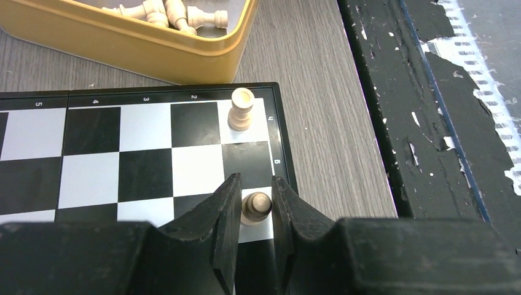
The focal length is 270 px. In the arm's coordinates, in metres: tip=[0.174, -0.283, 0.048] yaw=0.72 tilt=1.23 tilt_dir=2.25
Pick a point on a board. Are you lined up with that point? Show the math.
Board: pixel (118, 155)
Spot straight below the gripper: (251, 188)
Offset right in the image ≈ -0.083 m
Offset up in the image ≈ 0.019 m
Image right, in the arm's axes = (cos(yaw), sin(yaw)) = (cos(0.72), sin(0.72)) = (0.752, 0.659)
Image up, in the arm's axes = (-sin(yaw), cos(yaw)) = (-0.659, 0.752)
Move = offset right × image right + offset up × image up = -0.083 × (0.752, 0.659) + 0.019 × (-0.659, 0.752) = (-0.075, -0.040) m
Goal = tip + move = (0.174, -0.283) + (-0.075, -0.040) = (0.099, -0.323) m
Length of the move = √((-0.075)² + (-0.040)²) = 0.085 m
Lined up (within 0.02 m)? 0.085 ≥ 0.02, so no
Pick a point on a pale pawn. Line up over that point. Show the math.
Pale pawn: pixel (199, 18)
Spot straight below the gripper: (251, 188)
Offset right in the image ≈ -0.042 m
Offset up in the image ≈ 0.131 m
Image right, in the arm's axes = (cos(yaw), sin(yaw)) = (cos(0.72), sin(0.72)) = (0.752, 0.659)
Image up, in the arm's axes = (-sin(yaw), cos(yaw)) = (-0.659, 0.752)
Move = offset right × image right + offset up × image up = -0.042 × (0.752, 0.659) + 0.131 × (-0.659, 0.752) = (-0.118, 0.071) m
Goal = tip + move = (0.174, -0.283) + (-0.118, 0.071) = (0.056, -0.212) m
Length of the move = √((-0.118)² + 0.071²) = 0.138 m
Lined up already (within 0.02 m)? 0.138 ≥ 0.02, so no
